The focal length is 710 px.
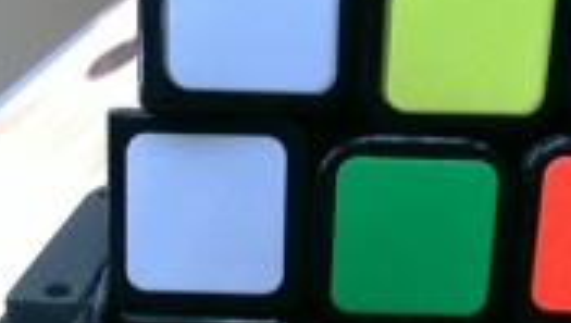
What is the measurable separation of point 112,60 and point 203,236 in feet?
1.532

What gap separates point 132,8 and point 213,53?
0.547m

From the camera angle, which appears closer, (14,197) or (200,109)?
(200,109)

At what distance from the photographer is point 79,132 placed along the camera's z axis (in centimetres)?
44.0

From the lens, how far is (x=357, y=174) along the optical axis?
0.068 m

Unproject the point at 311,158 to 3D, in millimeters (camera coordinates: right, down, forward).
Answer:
(3, 0, 69)

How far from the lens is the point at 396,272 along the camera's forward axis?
7.0 cm

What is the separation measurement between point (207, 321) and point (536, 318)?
3.3 cm

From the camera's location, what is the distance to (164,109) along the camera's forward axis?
68 millimetres

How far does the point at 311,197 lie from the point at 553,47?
27 millimetres

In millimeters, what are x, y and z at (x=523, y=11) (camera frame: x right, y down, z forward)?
(22, -13, 65)

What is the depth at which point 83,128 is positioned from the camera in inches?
17.37

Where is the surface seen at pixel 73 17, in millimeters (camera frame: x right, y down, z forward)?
(-511, -343, 1746)

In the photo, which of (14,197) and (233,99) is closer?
(233,99)

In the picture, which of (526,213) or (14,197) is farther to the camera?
(14,197)

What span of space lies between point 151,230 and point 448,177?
30 millimetres

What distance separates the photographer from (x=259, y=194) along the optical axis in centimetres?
6.9

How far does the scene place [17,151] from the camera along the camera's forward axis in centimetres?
45.8

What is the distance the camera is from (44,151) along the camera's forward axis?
1.447 feet

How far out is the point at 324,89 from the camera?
0.067 meters

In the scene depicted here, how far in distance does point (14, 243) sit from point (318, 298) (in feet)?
1.070
